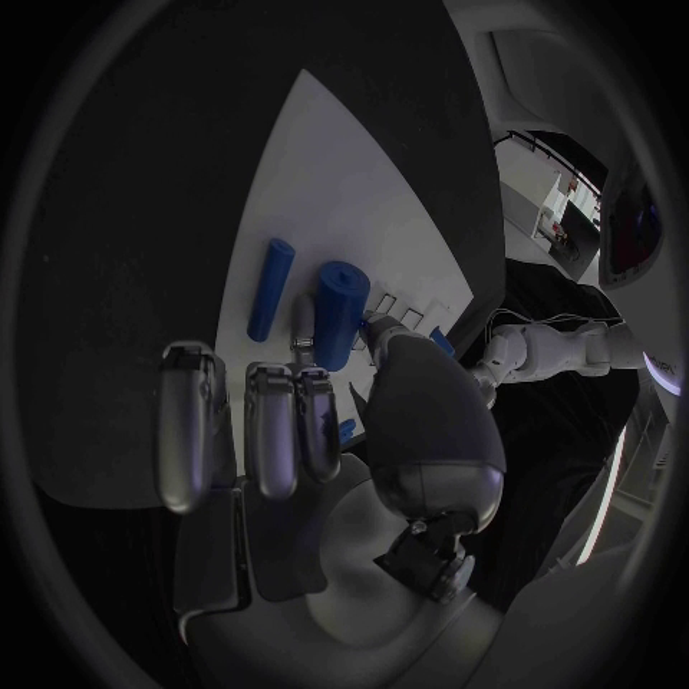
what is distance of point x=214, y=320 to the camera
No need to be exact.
about 11 cm
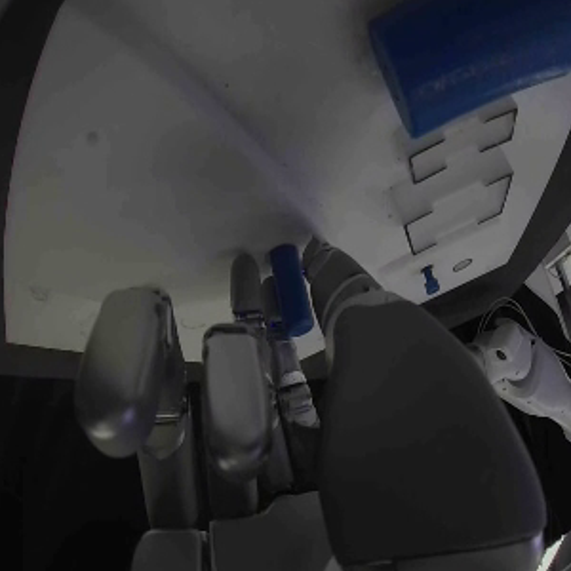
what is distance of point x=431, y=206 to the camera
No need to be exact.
about 12 cm
